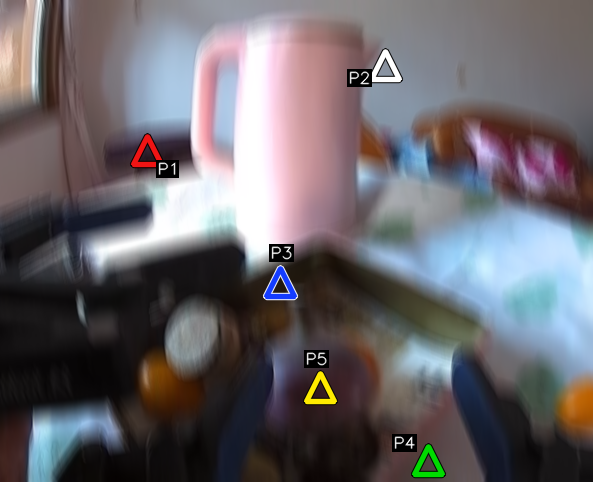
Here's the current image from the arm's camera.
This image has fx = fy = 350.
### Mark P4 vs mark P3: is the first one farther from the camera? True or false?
false

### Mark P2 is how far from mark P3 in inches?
100.8

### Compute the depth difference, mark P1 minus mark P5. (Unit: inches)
64.2

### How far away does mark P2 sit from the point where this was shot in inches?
91.7

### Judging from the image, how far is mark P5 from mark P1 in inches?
75.5

